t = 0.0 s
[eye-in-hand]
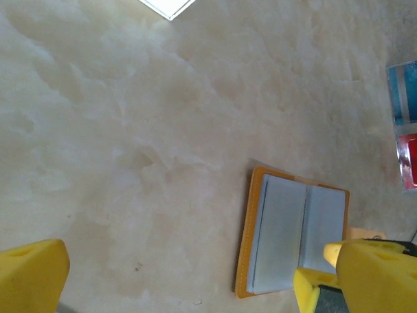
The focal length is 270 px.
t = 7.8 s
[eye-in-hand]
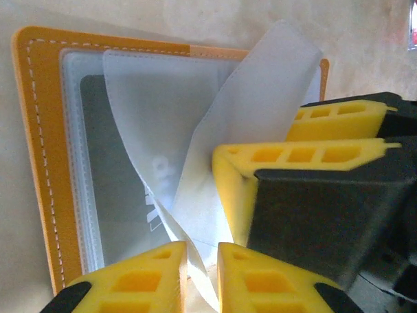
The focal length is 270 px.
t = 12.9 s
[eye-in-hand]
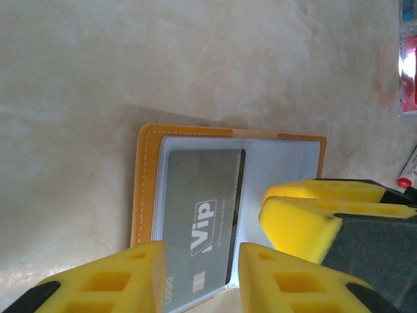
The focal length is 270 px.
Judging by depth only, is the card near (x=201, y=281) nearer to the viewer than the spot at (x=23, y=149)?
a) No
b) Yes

a

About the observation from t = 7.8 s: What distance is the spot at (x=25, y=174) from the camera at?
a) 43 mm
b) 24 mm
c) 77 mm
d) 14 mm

c

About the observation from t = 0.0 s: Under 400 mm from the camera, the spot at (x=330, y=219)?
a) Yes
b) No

a

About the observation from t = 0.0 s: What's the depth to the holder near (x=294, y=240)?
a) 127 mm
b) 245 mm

b

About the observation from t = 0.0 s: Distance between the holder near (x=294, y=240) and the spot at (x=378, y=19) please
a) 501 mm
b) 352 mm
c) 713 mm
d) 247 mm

b

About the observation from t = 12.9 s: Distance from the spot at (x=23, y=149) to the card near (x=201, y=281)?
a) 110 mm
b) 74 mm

a

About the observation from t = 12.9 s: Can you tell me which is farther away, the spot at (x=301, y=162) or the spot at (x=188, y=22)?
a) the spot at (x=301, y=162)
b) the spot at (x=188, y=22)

a

